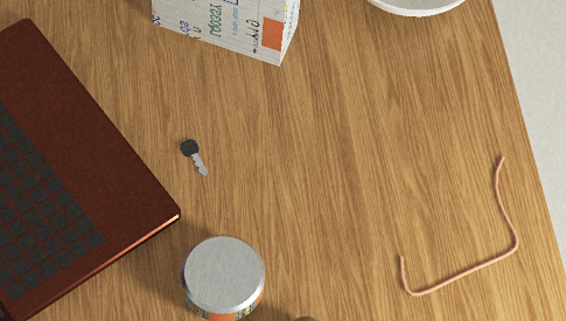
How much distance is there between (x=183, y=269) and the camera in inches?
45.54

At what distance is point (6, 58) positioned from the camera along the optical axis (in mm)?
1281

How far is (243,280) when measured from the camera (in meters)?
1.15

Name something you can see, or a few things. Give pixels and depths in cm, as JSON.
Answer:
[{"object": "can", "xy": [222, 278], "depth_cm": 115.4}]

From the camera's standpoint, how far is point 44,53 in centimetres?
128.8

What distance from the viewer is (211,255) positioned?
1.16 meters

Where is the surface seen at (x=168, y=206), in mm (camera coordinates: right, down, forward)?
(-120, 48, 1211)

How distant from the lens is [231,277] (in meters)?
1.16

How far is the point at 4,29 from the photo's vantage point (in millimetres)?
1299

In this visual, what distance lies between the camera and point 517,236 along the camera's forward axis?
1.23m
